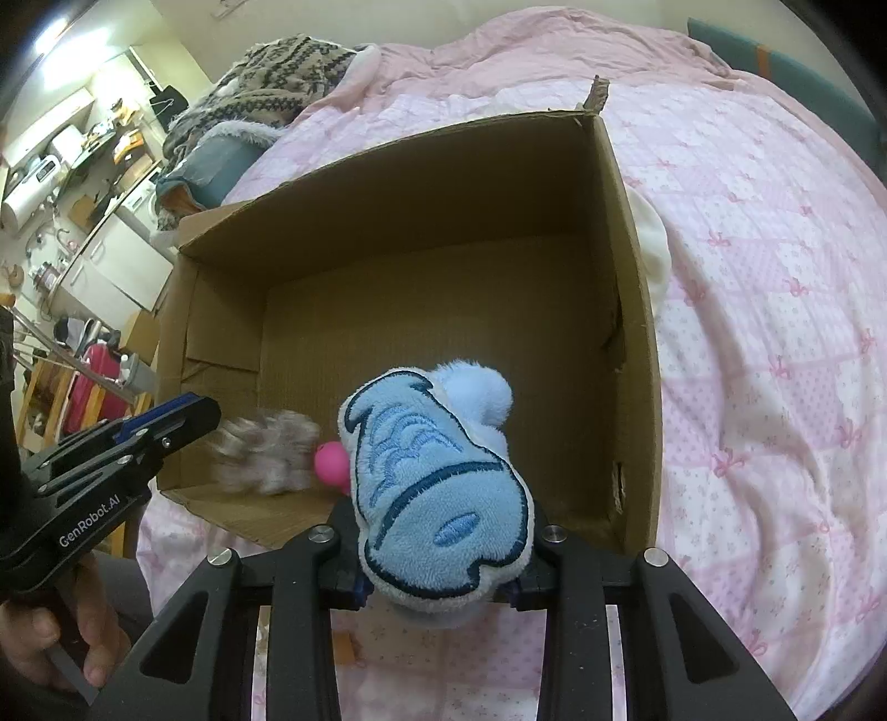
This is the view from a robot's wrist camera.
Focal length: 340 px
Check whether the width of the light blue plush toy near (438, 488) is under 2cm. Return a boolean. False
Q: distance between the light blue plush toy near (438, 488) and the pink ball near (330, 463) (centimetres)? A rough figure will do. Straight line: 14cm.
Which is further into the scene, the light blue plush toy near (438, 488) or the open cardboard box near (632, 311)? The open cardboard box, by depth.
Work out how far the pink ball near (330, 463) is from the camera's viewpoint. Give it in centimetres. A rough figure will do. Maybe 19cm.
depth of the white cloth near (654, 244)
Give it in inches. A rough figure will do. I'd estimate 8in.
